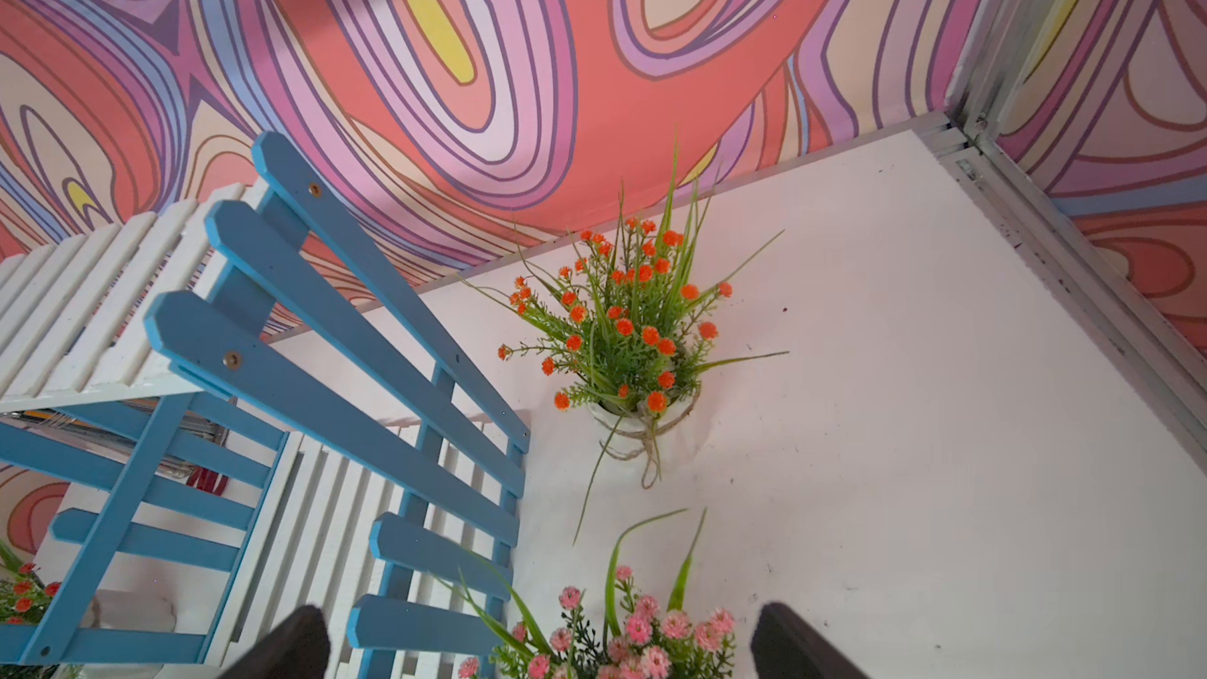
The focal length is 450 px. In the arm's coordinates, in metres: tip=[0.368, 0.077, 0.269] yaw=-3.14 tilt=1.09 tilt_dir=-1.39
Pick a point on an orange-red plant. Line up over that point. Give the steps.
Orange-red plant: pixel (626, 319)
Going straight down, the gripper lands at: (630, 660)
Error right in the image ≈ 0.013 m
Error up in the image ≈ 0.152 m
Image right, in the arm's axes = (cos(yaw), sin(yaw)) = (cos(-3.14), sin(-3.14)) = (-1.000, -0.002)
Image up, in the arm's axes = (-sin(yaw), cos(yaw)) = (0.002, -1.000)
Move = error right * image right + error up * image up = 0.013 * (-1.000, -0.002) + 0.152 * (0.002, -1.000) = (-0.013, -0.152) m
Goal = tip + move = (0.368, 0.077) + (-0.013, -0.152) = (0.355, -0.075) m
Length of the move = sqrt((-0.013)^2 + (-0.152)^2) = 0.153 m
Lined up before the move (within 0.02 m)? 0.153 >= 0.02, so no
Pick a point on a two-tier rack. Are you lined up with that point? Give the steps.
Two-tier rack: pixel (270, 380)
Going straight down, the gripper lands at: (630, 660)
Error right in the image ≈ -0.115 m
Error up in the image ≈ 0.083 m
Image right, in the arm's axes = (cos(yaw), sin(yaw)) = (cos(-3.14), sin(-3.14)) = (-1.000, -0.002)
Image up, in the arm's axes = (-sin(yaw), cos(yaw)) = (0.002, -1.000)
Move = error right * image right + error up * image up = -0.115 * (-1.000, -0.002) + 0.083 * (0.002, -1.000) = (0.115, -0.083) m
Goal = tip + move = (0.368, 0.077) + (0.115, -0.083) = (0.483, -0.006) m
Length of the move = sqrt(0.115^2 + (-0.083)^2) = 0.142 m
Lined up (within 0.02 m)? 0.142 >= 0.02, so no
